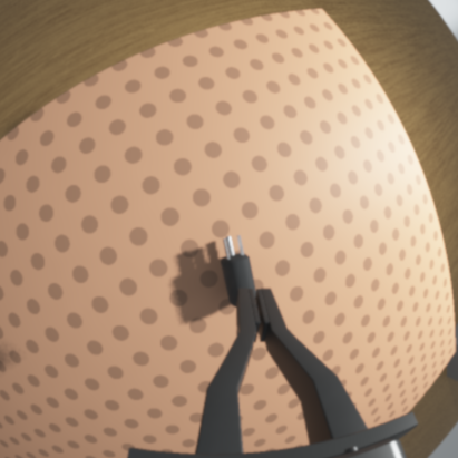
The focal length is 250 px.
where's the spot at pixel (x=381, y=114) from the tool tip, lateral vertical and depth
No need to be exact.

Right by 8 in, up by 5 in and forward by 8 in

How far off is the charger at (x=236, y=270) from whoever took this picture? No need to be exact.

8 in

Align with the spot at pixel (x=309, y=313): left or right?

Right

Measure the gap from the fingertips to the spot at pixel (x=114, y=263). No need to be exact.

5 in

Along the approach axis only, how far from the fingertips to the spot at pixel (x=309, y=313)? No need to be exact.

3 in

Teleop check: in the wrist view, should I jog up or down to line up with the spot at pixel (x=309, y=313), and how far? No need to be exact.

Down by 4 in

